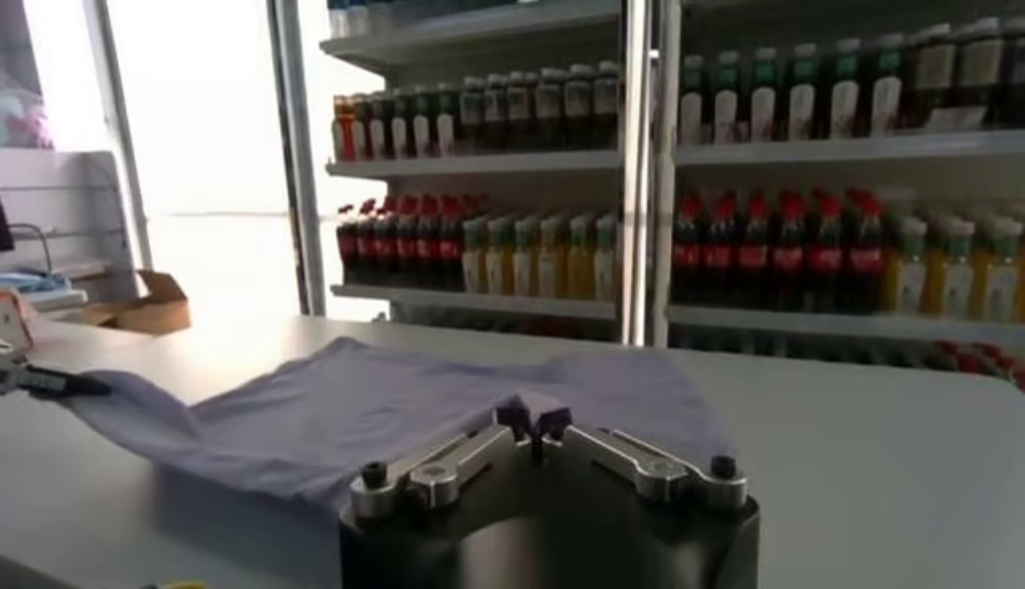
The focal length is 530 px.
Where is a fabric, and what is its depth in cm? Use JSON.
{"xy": [361, 402], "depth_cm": 57.7}
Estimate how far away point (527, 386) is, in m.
0.62
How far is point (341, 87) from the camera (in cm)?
212.0
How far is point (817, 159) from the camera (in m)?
1.06
